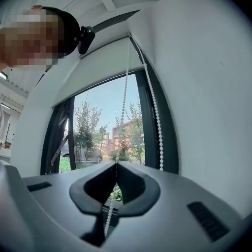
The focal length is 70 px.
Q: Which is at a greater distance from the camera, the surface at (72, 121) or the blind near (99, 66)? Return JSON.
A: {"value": "surface at (72, 121)"}
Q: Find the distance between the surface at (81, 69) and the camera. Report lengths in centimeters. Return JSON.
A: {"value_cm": 50.6}
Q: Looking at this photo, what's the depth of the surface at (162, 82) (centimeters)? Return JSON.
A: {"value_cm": 20.7}
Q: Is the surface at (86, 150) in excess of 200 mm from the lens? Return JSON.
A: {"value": true}
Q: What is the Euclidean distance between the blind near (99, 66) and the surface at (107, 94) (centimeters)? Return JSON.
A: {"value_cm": 21.0}
